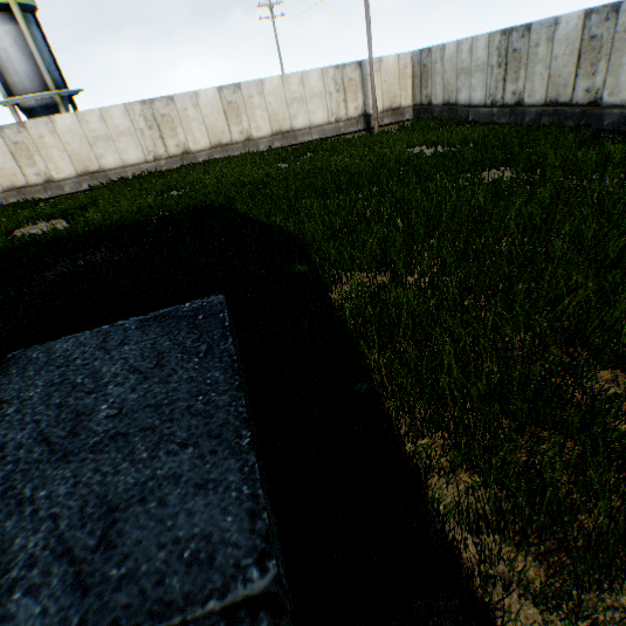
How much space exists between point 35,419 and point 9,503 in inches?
42.4

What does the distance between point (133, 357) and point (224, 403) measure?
5.63ft

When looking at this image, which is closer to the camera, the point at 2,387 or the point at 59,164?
the point at 2,387

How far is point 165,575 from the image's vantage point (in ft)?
7.98

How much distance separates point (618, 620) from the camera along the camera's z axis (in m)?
2.20

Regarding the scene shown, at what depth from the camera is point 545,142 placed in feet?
38.1

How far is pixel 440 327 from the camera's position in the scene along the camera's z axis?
4.63 metres

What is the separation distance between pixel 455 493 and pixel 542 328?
2.25 metres

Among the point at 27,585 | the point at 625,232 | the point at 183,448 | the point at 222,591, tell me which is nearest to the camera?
the point at 222,591

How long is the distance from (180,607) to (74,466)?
1.79 meters

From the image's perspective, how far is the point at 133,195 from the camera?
16.3 meters

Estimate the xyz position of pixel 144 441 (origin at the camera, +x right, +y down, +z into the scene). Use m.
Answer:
(-1.54, 1.18, 3.48)

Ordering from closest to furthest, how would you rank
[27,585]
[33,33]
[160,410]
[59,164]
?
1. [27,585]
2. [160,410]
3. [59,164]
4. [33,33]

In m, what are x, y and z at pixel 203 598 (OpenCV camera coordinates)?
(-0.66, 1.73, 2.27)

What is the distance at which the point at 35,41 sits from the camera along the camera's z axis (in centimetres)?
2284

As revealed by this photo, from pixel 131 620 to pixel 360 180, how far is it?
12502mm

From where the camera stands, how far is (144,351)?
4.81 meters

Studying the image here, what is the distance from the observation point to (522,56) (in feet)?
50.8

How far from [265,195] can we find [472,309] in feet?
30.1

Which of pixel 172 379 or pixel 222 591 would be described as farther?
pixel 172 379

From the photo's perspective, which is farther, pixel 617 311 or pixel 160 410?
pixel 617 311

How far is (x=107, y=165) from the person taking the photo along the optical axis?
69.9ft

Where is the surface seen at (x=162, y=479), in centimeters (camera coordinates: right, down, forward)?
(-123, 136, 308)
